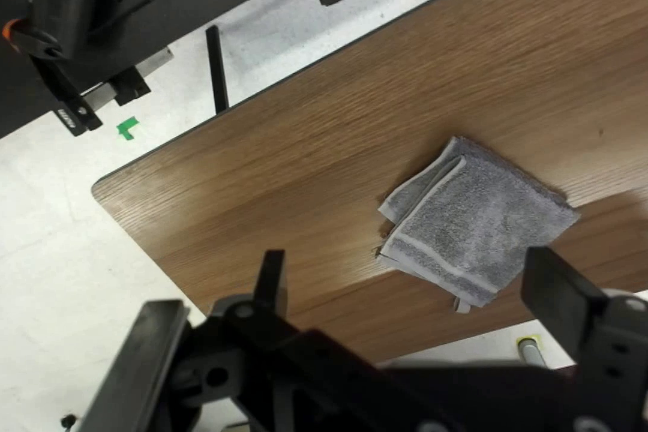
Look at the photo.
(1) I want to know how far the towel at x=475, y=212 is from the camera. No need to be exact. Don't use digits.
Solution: fifty-one centimetres
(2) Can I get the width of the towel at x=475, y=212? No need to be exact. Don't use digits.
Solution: nineteen centimetres
